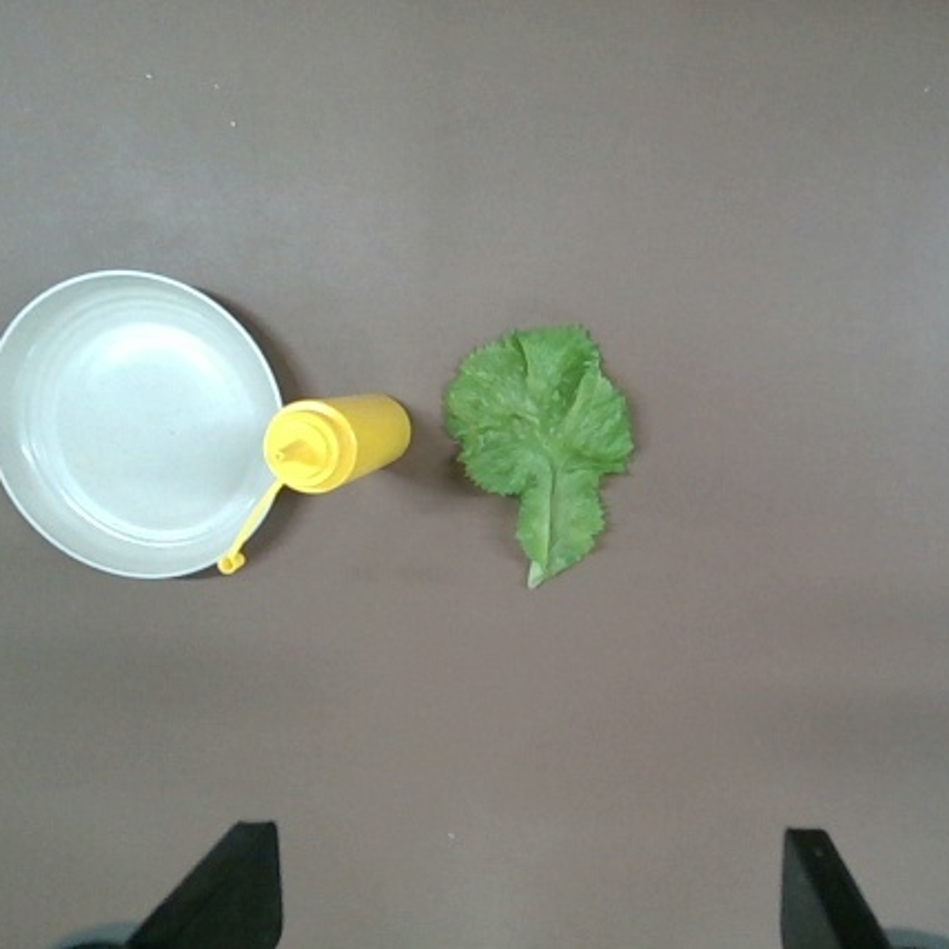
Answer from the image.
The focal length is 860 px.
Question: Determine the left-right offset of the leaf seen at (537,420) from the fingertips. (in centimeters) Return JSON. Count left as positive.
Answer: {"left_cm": 2.3}

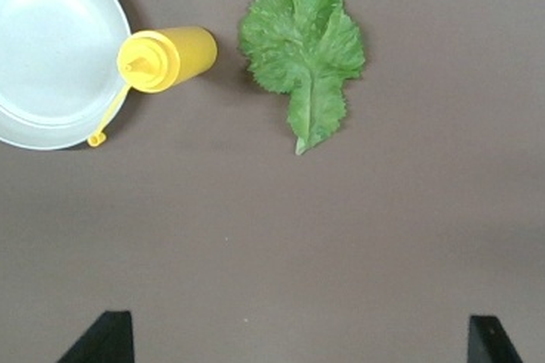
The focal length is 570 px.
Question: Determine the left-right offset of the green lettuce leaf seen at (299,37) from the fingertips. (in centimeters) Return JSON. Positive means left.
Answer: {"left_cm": 2.8}

